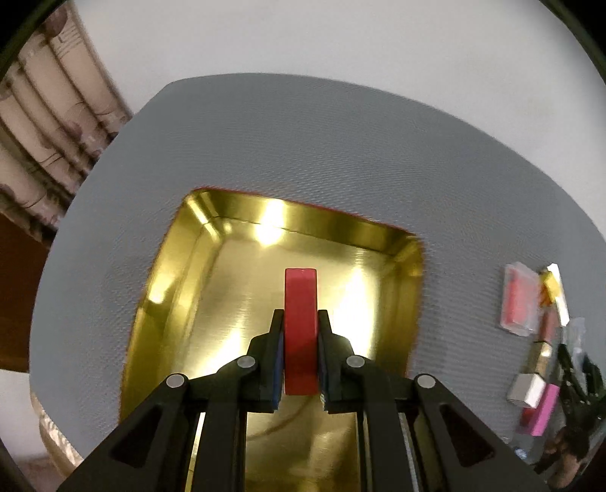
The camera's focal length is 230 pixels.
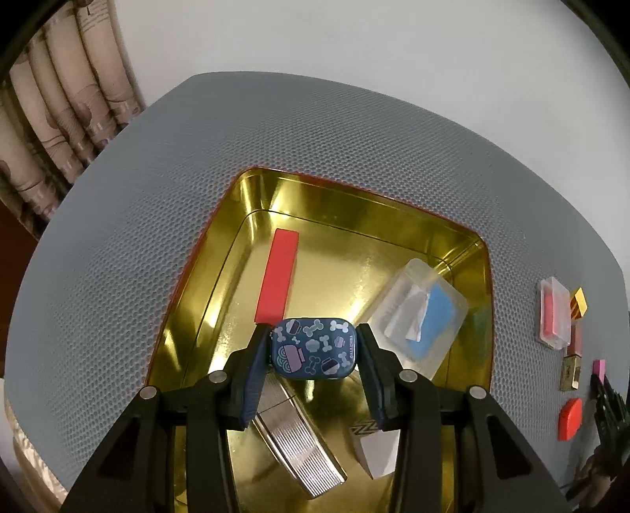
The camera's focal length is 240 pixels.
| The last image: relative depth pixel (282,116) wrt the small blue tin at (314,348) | 165 millimeters |
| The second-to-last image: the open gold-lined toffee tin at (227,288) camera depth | 225 millimeters |
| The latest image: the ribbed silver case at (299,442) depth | 116 millimeters |
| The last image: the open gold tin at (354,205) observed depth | 181 millimeters |
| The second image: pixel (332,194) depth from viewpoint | 177 millimeters |
